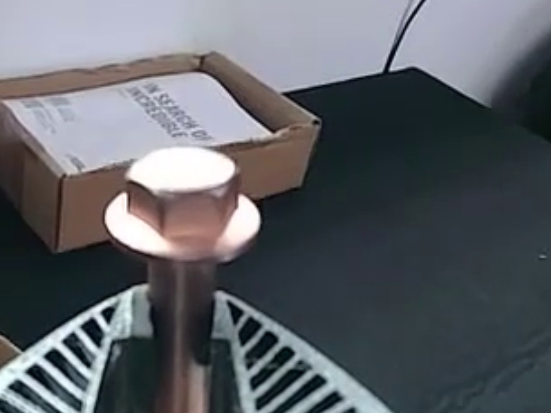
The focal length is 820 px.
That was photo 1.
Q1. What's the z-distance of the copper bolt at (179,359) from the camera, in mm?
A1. 131 mm

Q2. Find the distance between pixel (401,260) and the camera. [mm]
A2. 639 mm

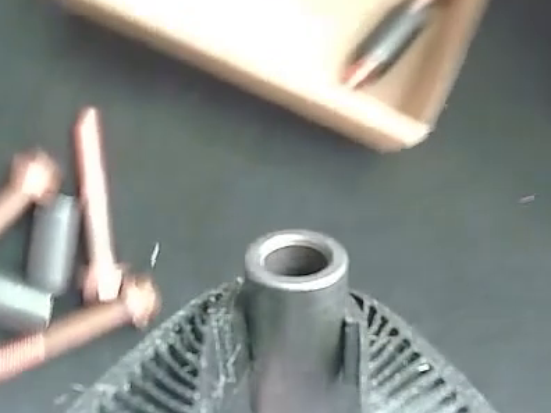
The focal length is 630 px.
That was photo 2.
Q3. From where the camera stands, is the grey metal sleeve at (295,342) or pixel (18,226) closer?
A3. the grey metal sleeve at (295,342)

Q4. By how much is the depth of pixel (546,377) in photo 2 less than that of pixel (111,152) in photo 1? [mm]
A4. 266 mm

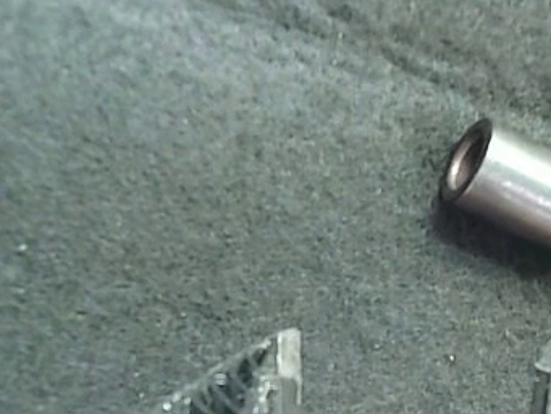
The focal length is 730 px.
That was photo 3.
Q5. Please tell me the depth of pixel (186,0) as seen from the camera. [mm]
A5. 144 mm

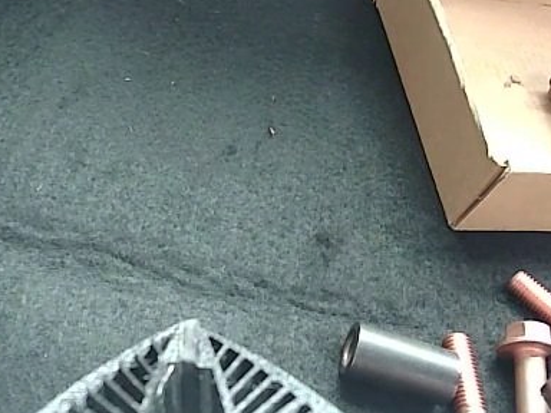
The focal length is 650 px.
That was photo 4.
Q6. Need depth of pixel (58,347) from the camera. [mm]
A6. 183 mm

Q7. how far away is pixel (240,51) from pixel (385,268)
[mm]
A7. 111 mm

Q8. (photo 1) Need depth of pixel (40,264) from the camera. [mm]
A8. 527 mm

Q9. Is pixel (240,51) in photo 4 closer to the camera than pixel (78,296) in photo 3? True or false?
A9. false

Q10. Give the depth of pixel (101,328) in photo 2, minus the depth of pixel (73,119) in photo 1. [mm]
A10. -336 mm

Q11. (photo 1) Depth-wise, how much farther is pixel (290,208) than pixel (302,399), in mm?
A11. 559 mm

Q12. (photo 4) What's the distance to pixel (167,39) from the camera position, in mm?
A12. 266 mm

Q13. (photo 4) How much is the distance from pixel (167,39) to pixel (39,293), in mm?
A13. 123 mm

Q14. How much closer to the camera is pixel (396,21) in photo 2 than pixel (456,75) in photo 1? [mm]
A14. 777 mm

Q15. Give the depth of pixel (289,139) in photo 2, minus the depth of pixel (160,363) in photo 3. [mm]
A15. 159 mm

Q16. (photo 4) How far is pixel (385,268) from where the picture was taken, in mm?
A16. 233 mm

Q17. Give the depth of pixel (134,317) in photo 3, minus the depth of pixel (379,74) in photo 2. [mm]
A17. -149 mm

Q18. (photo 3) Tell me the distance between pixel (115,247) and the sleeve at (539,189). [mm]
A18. 79 mm

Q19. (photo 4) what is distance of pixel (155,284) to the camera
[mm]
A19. 203 mm

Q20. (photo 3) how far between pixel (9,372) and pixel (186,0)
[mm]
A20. 75 mm

